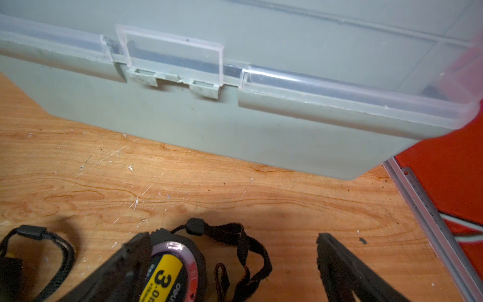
- Follow the gripper's pointing line: does it get within 0.03 meters of the tape measure at column 176, row 272?
- No.
